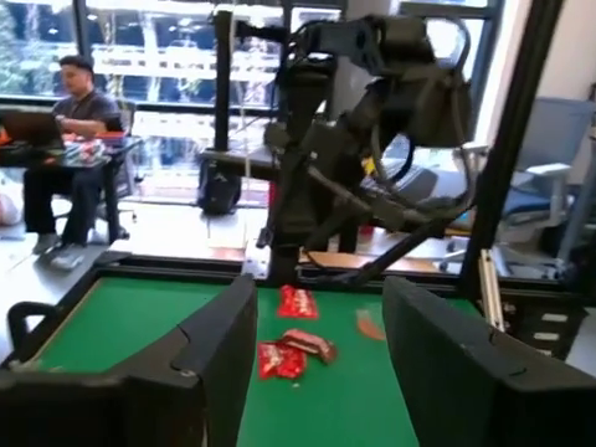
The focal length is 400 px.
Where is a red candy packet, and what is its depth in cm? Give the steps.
Pixel: (298, 304)
Endpoints: (280, 301), (316, 303)
Size in the image = sqrt((316 - 280)^2 + (303 - 301)^2) = 36 px
Actual size: about 6.5 cm
Depth = focal length * actual size / size in the image = 400 * 6.5 / 36 = 72.2 cm
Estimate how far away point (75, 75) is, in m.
2.229
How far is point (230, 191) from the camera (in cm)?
309.7
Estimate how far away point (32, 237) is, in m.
2.778
